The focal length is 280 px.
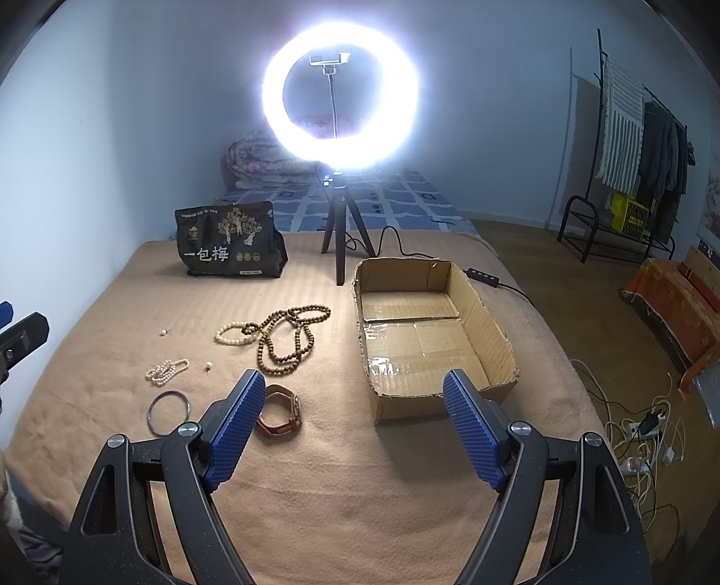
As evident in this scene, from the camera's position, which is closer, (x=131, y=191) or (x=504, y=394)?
(x=504, y=394)

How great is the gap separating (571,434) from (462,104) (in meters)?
1.77

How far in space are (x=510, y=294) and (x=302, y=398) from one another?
0.42 m

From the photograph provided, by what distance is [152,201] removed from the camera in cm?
65.8

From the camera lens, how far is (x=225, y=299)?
0.46 metres

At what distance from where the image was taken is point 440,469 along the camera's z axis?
0.769 ft

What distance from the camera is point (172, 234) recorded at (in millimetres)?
784

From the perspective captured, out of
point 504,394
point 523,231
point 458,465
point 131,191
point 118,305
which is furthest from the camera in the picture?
point 523,231

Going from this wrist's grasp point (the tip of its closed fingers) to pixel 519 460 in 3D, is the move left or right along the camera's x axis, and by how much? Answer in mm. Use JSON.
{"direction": "right", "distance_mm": 46}

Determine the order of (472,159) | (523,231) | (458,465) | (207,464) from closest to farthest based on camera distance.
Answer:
(207,464) < (458,465) < (472,159) < (523,231)

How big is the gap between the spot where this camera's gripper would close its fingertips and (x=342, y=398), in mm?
197

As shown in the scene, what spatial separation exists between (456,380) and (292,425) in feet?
0.72

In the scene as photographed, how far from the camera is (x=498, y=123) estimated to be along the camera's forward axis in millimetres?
1339

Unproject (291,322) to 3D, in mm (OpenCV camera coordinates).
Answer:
(-96, 36, 420)

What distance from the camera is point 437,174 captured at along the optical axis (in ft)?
5.21

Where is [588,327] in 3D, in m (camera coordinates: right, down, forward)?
(0.990, 0.118, 0.852)

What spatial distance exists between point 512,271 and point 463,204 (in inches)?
27.80

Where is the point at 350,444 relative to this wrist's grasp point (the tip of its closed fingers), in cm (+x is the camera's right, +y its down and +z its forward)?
(-0.5, 11.6, 13.2)

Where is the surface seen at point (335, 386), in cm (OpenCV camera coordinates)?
(-2.2, 10.5, 32.3)

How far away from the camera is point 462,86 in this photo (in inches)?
48.05

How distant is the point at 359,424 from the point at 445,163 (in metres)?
1.71

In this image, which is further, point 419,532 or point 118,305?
point 118,305

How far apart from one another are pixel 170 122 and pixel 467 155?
1.63m

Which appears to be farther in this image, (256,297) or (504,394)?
(256,297)

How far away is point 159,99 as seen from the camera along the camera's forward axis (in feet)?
1.78

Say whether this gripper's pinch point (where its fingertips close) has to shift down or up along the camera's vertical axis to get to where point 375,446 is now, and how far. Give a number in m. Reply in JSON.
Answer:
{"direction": "down", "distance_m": 0.117}

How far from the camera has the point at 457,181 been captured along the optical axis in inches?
63.25
